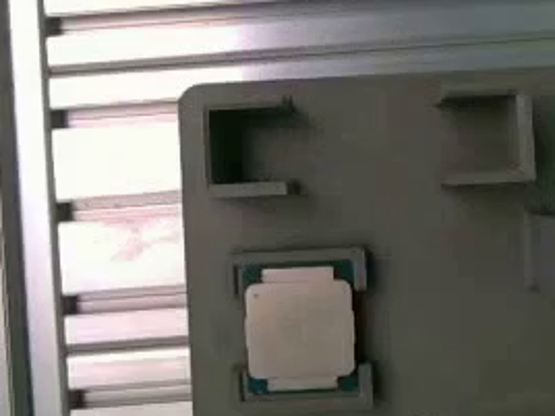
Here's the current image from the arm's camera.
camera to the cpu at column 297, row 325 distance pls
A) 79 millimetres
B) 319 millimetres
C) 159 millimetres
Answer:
B) 319 millimetres
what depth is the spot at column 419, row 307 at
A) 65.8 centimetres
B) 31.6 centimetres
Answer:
B) 31.6 centimetres
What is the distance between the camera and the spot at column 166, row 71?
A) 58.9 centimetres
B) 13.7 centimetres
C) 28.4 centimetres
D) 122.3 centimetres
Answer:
C) 28.4 centimetres
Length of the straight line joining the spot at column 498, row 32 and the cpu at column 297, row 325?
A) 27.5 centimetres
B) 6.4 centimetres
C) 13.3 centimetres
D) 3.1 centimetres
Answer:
C) 13.3 centimetres
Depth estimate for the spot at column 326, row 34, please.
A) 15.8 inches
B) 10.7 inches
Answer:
B) 10.7 inches
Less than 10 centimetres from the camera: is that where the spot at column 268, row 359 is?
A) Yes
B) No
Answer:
B) No
